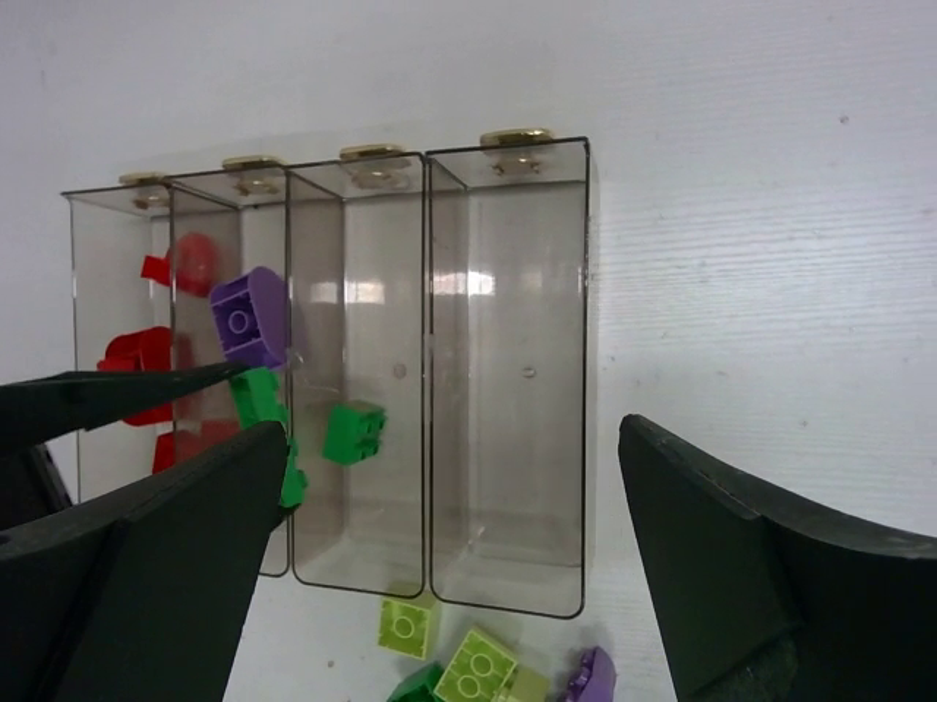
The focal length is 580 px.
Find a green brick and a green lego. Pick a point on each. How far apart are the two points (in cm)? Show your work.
Green brick: pixel (407, 620), depth: about 34.1 cm
Green lego: pixel (479, 669), depth: about 32.8 cm
Gap across the image: about 4.8 cm
Depth gap = 34.1 - 32.8 = 1.3 cm
Straight-line distance = sqrt(gap across the image^2 + depth gap^2) = sqrt(4.8^2 + 1.3^2) = 5.0 cm
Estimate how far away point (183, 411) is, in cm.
34.8
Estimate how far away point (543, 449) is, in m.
0.33
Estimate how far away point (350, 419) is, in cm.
33.3
